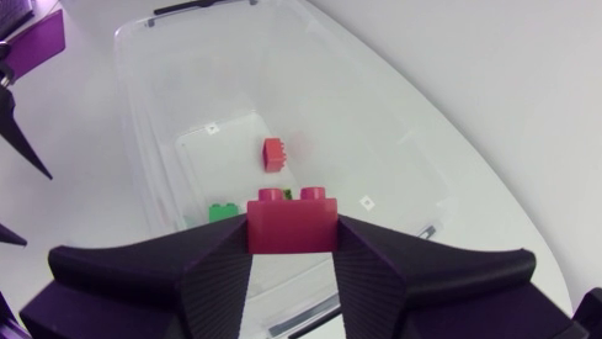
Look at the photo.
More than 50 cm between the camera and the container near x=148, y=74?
no
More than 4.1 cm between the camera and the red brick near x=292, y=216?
yes
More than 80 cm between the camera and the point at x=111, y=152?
no
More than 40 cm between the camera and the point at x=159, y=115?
no
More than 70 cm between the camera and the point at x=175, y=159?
no
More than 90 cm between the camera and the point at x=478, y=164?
no
